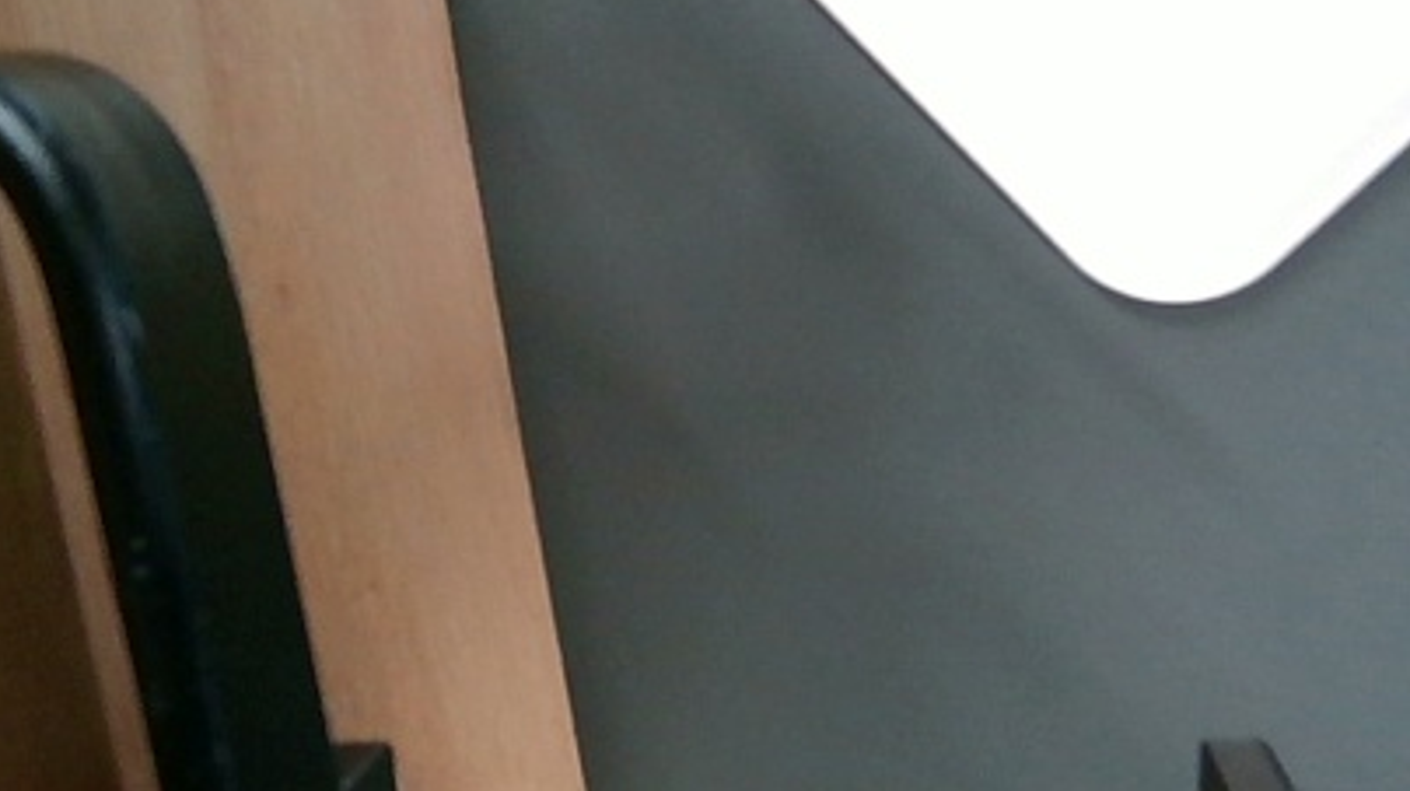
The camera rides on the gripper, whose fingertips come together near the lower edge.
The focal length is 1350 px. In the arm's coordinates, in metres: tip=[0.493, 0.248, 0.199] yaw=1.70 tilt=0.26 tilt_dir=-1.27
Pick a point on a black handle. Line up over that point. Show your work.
Black handle: pixel (141, 446)
Going straight down, the gripper lands at: (1043, 363)
Offset right in the image ~ -0.031 m
Offset up in the image ~ 0.052 m, ignoring height (the point only appears below the landing spot because of the viewpoint)
Image right, in the arm's axes = (cos(yaw), sin(yaw)) = (cos(1.70), sin(1.70)) = (-0.129, 0.992)
Image up, in the arm's axes = (-sin(yaw), cos(yaw)) = (-0.992, -0.129)
Move = offset right * image right + offset up * image up = -0.031 * (-0.129, 0.992) + 0.052 * (-0.992, -0.129) = (-0.048, -0.037) m
Goal = tip + move = (0.493, 0.248) + (-0.048, -0.037) = (0.445, 0.211) m
Distance to move = sqrt((-0.048)**2 + (-0.037)**2) = 0.061 m
Lined up before moving (within 0.02 m)? 0.061 >= 0.02, so no
